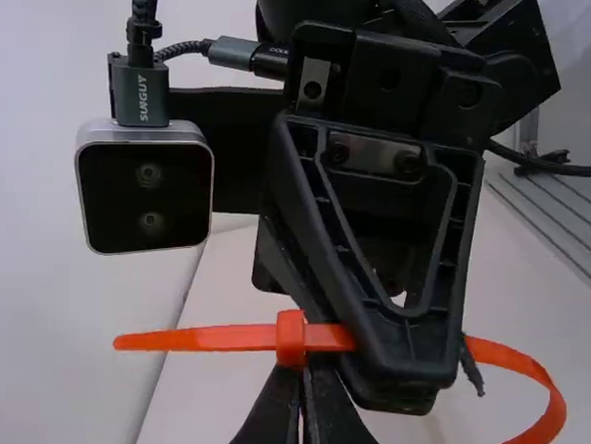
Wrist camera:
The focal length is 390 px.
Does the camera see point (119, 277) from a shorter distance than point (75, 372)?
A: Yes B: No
B
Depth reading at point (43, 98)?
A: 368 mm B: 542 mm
B
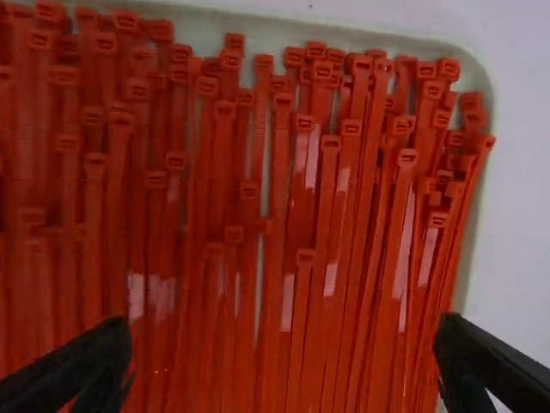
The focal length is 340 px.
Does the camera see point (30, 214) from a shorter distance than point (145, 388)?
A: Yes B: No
A
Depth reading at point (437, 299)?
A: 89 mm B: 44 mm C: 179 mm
C
